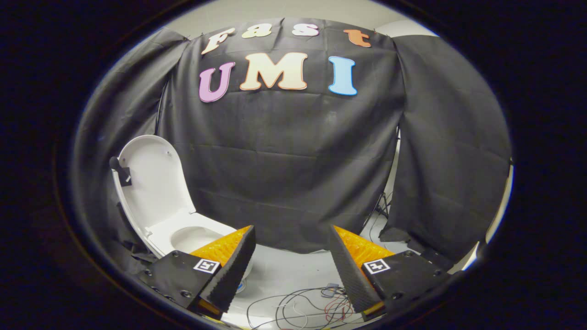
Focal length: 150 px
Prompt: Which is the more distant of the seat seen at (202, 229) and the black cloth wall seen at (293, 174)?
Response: black cloth wall

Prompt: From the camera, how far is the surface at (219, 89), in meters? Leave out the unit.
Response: 0.661

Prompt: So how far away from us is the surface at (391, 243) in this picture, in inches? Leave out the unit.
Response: 29.3

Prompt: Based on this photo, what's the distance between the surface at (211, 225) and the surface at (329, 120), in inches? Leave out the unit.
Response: 28.8

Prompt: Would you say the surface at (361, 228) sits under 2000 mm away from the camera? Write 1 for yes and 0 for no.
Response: 1

